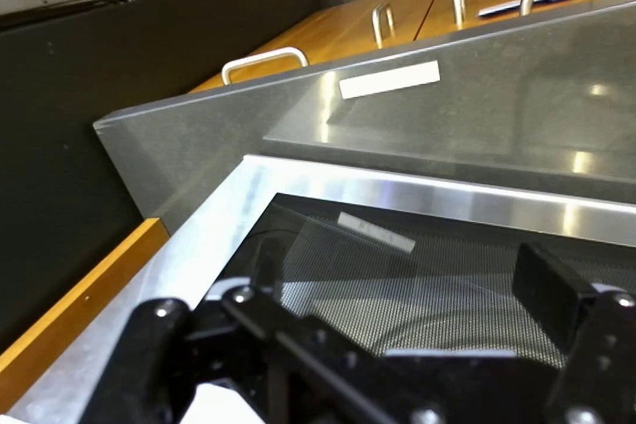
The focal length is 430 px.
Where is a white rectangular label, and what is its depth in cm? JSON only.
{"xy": [395, 79], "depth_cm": 33.7}
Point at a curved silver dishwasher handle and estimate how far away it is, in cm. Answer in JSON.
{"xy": [252, 61], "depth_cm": 48.6}
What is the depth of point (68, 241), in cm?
43.5
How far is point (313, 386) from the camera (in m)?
0.084
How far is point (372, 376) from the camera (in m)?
0.079
